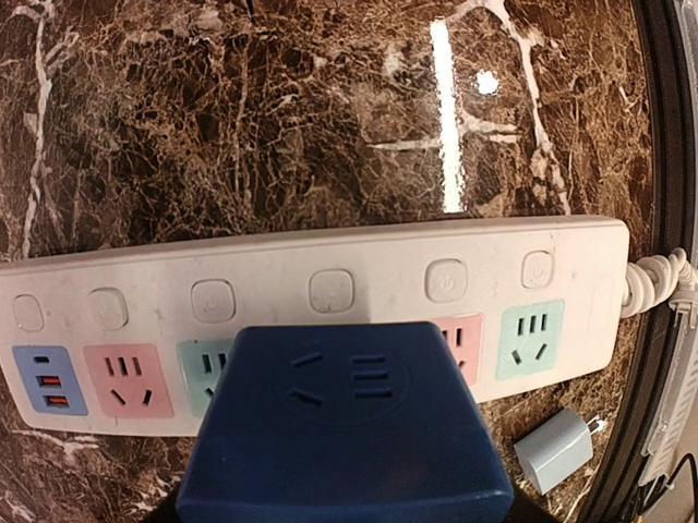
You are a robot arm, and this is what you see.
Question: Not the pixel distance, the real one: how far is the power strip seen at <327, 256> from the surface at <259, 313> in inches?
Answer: 1.2

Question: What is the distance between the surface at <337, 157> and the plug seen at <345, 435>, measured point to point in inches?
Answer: 4.4

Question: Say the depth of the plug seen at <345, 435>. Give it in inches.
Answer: 2.5

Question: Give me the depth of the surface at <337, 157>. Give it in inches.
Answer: 5.8

